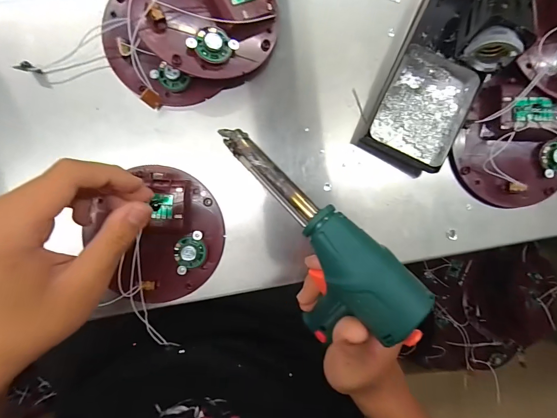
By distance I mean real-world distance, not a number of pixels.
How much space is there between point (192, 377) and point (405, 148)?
0.320 m

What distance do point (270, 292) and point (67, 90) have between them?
55.8 cm

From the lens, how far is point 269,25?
0.291 m

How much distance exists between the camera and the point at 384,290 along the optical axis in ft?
0.611

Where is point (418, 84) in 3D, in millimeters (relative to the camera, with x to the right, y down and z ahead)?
(128, -113, 294)

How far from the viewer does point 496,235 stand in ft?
1.030

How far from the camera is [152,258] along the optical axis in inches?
11.39

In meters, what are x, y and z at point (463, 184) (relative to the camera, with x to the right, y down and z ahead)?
(0.180, -0.024, 0.313)

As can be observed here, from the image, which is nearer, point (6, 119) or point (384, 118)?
point (384, 118)

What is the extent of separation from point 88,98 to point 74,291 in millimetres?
578

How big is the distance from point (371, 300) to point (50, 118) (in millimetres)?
694

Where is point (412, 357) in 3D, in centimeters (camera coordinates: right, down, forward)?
(28.3, 31.3, 68.6)

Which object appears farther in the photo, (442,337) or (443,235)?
(442,337)

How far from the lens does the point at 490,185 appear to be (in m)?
0.310

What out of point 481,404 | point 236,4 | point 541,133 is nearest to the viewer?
point 236,4

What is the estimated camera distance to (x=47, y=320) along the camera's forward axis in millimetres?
201

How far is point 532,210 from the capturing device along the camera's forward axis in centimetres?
31.1

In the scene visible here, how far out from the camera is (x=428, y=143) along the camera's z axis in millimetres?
295

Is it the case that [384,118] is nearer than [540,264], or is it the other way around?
[384,118]

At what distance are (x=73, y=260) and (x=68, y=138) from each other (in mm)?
564

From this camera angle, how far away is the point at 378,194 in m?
0.317

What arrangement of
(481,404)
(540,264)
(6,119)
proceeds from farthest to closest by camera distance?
(481,404), (540,264), (6,119)

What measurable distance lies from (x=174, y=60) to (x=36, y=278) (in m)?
0.183
